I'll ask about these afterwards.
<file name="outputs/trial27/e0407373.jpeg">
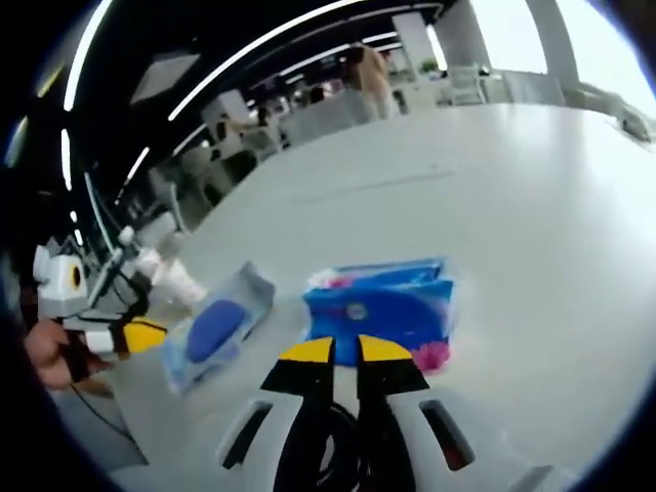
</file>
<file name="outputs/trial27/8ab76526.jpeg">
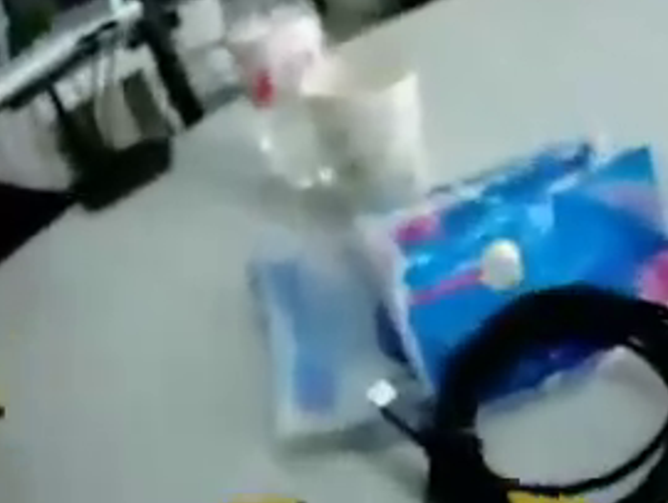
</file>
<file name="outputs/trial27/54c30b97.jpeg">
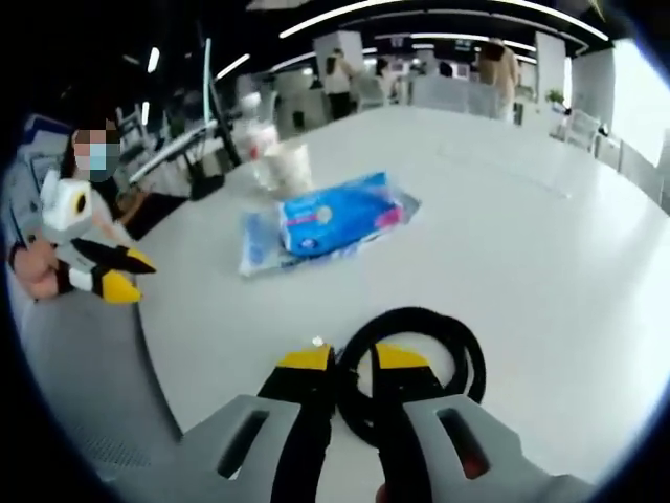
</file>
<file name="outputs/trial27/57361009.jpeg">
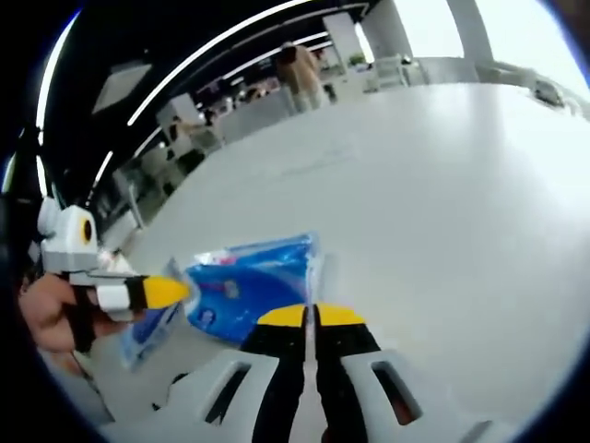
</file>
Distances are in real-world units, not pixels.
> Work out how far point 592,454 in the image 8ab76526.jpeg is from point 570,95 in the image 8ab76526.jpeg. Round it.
30 centimetres
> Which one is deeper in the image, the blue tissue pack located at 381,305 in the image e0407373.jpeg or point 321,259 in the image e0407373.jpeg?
point 321,259 in the image e0407373.jpeg
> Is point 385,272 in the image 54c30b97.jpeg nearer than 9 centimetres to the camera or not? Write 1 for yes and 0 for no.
0
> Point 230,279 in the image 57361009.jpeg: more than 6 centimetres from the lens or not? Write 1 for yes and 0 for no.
1
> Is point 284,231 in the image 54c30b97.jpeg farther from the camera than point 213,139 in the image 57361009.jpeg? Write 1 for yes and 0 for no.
0
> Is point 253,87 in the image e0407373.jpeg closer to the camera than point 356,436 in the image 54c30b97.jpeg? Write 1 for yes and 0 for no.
0
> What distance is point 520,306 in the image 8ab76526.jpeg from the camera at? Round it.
18 centimetres
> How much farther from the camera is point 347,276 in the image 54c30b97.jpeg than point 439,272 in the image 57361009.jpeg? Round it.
8 centimetres
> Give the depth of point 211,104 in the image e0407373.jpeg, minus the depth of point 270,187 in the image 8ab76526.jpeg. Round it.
230 centimetres
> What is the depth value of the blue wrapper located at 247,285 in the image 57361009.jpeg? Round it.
15 centimetres
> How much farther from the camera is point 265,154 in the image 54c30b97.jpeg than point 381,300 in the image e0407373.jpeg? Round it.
13 centimetres
